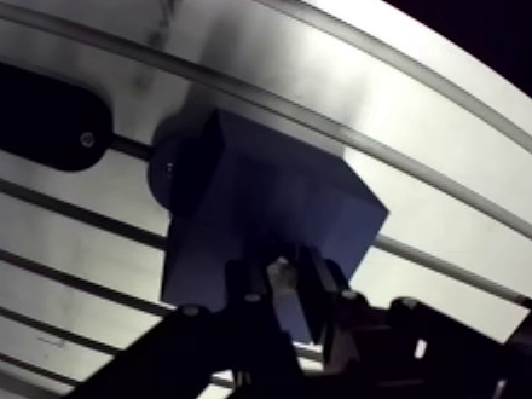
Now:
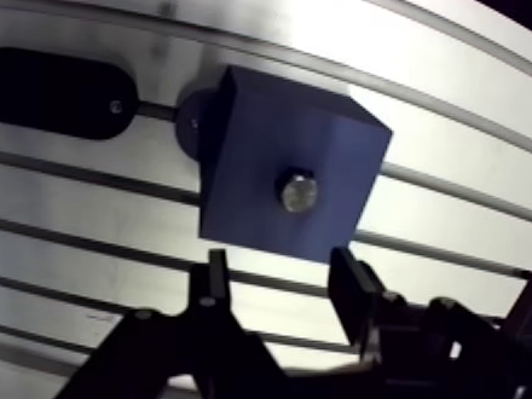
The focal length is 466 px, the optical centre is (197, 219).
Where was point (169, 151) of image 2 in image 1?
[139, 191]
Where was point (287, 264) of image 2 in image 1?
hidden
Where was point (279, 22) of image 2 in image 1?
[279, 70]
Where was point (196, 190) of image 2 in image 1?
[163, 234]
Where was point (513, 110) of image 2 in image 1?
[510, 190]
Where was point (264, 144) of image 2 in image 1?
[239, 218]
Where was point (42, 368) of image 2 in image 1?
out of view
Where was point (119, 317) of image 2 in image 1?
[70, 344]
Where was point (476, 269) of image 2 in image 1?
hidden
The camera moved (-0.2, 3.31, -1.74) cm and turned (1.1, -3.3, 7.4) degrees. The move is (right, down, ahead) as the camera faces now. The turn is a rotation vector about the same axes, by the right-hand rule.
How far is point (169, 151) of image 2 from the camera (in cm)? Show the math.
Same point in image 1: (139, 191)
Lens distortion: small
With the camera's turn undone = (139, 191) rotated by (-1.1, 3.3, -7.4) degrees = (164, 206)
Shift in y = 206 - 151 = 55 px
Pixels from centre = 206 - 219 = -13 px
Depth = (focal length * move down - pixels from centre * move ahead) / shift = (466 * 3.31 - (-13) * (-1.74)) / 55 = (1542.46 - 22.62) / 55 = 1519.84 / 55 = 27.6 cm
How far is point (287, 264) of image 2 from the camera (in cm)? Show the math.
Same point in image 1: hidden, so can't triangulate
Depth by eye ~ 31.2 cm
